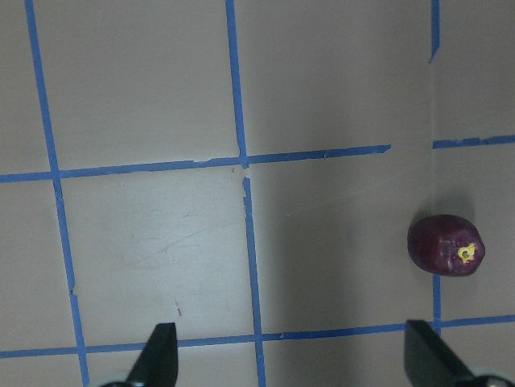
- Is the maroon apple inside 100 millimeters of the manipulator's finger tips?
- nope
